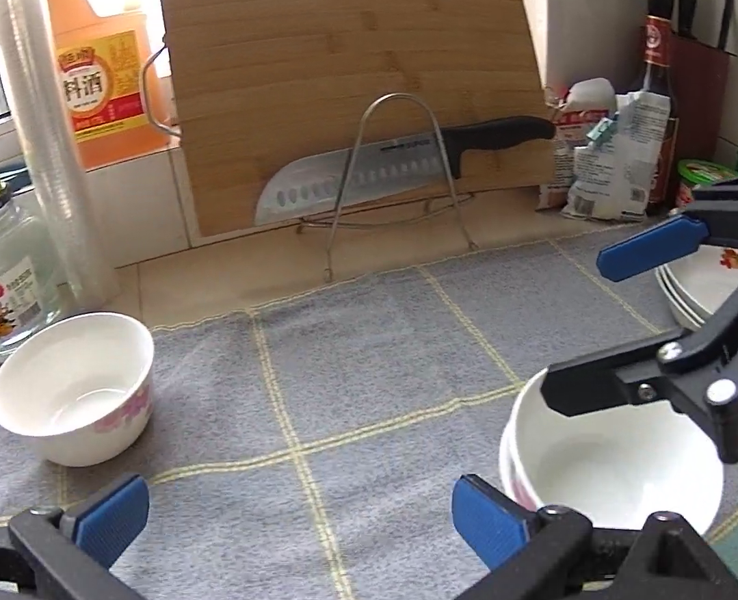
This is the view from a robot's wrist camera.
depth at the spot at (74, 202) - 0.364 metres.
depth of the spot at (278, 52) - 0.382 metres.
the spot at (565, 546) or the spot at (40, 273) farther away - The spot at (40, 273).
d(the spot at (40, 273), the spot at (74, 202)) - 0.066 metres.
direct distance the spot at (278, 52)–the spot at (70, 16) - 0.190 metres.
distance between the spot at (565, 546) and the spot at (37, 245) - 0.425 metres.
